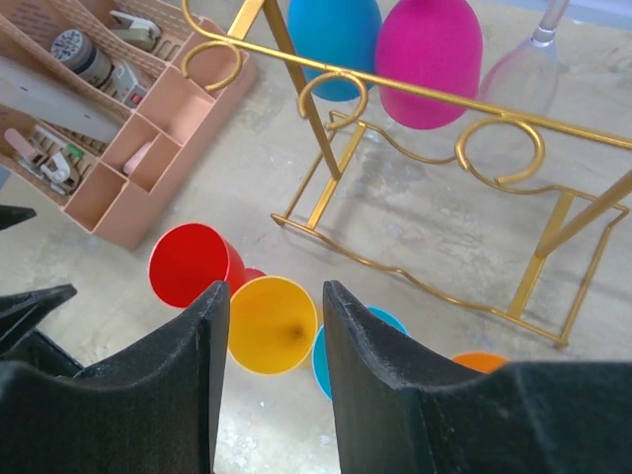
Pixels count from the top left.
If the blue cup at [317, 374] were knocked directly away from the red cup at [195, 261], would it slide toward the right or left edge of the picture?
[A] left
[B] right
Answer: [B]
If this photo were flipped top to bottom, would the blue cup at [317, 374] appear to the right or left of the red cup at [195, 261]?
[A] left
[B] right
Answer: [B]
